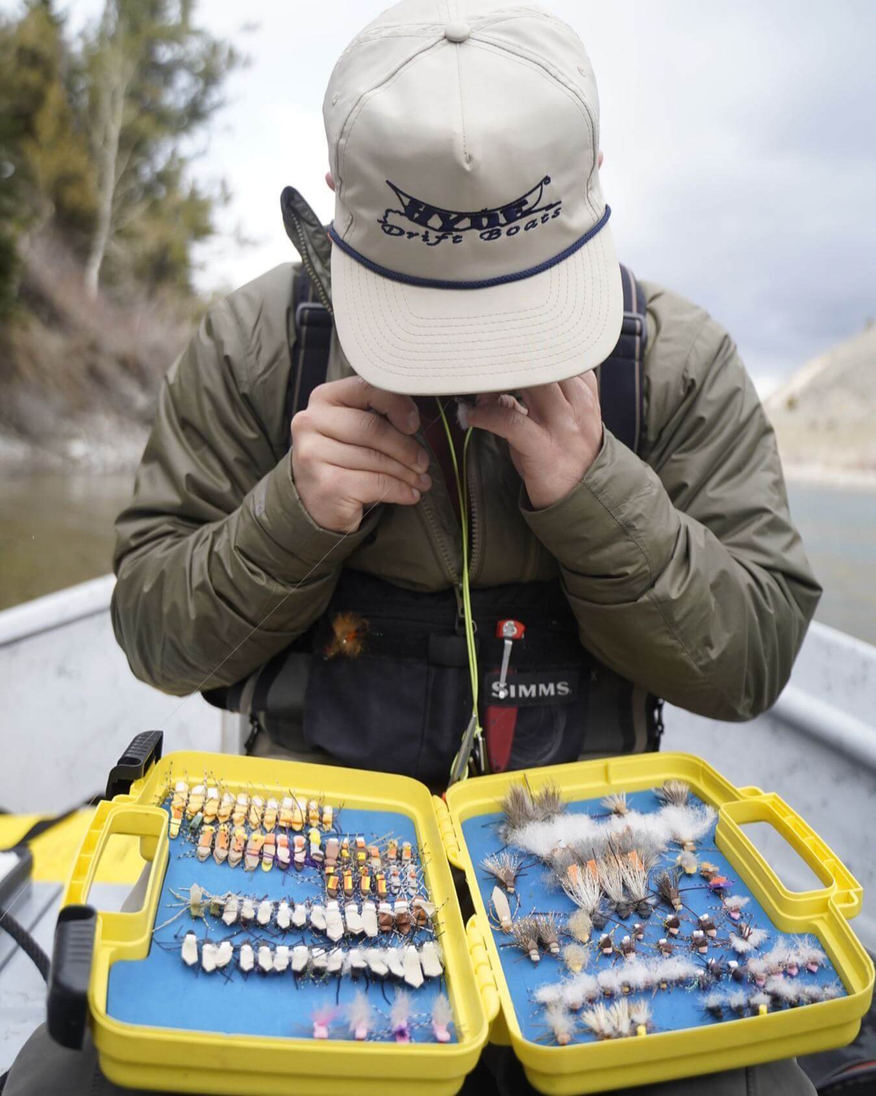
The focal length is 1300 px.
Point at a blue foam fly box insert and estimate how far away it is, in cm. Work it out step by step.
Position in the image: (554, 900)
Opposite edges: (482, 896), (834, 969)
Size in pixels = sqrt((834 - 482)^2 + (969 - 896)^2) = 359 px
Actual size: about 24.5 cm
Distance from the camera = focal length * actual size / size in pixels = 1300 * 24.5 / 359 = 88.7 cm
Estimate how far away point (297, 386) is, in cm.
108.0
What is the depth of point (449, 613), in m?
1.097
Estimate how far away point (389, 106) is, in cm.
86.9
